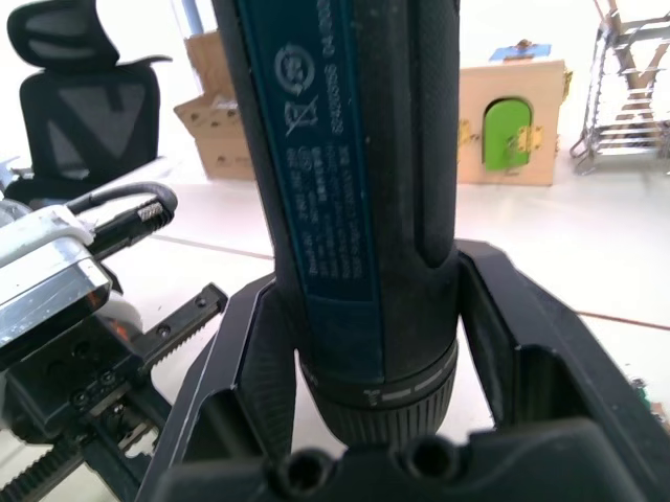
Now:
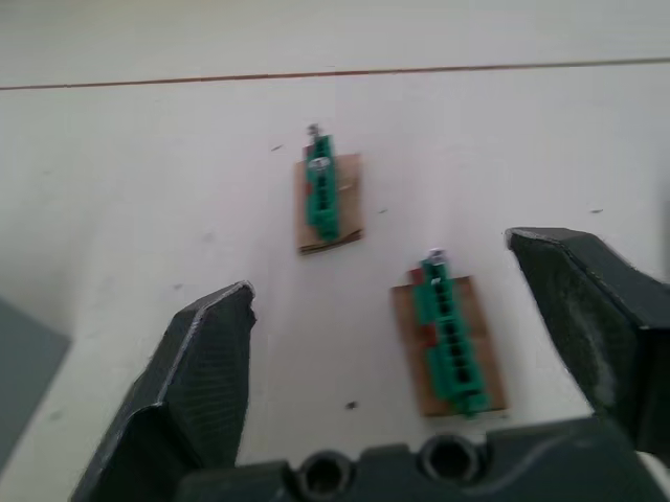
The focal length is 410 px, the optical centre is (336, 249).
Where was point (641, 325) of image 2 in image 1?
on the gripper
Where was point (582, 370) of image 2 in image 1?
on the gripper
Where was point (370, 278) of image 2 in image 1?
out of view
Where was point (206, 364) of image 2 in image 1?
on the gripper
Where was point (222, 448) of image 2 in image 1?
on the gripper
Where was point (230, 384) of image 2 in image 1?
on the gripper
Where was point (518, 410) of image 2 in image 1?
out of view
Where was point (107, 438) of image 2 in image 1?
on the gripper
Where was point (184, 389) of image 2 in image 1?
on the gripper
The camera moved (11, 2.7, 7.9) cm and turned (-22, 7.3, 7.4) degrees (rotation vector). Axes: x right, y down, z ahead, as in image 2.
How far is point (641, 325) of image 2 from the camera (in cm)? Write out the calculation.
Same point in image 1: it moves with the camera, so can't triangulate
Depth by eye ≈ 5.8 cm
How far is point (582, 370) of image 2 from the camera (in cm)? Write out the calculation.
Same point in image 1: it moves with the camera, so can't triangulate
Depth by eye ≈ 7.3 cm
